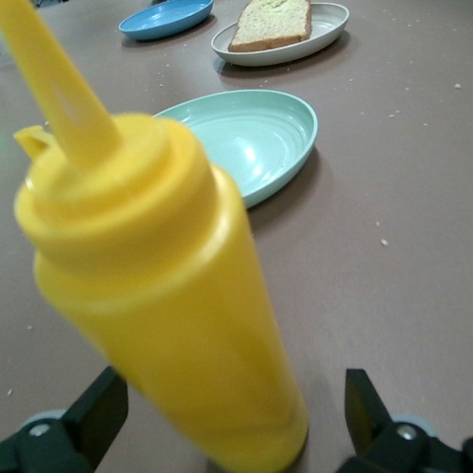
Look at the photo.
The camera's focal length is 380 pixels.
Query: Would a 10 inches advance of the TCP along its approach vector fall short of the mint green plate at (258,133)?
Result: no
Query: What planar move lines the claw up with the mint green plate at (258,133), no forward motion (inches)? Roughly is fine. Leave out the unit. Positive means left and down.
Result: 0, -5
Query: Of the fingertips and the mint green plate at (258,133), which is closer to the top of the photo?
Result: the mint green plate at (258,133)
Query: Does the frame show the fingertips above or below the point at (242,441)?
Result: above
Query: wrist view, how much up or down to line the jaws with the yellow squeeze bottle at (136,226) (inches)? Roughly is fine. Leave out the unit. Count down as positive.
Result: -3
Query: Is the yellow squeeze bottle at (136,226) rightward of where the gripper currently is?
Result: no
